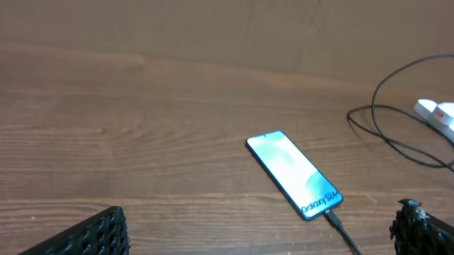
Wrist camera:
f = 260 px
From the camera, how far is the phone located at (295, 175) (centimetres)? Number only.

38.2

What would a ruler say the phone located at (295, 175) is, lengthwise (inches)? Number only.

6.2

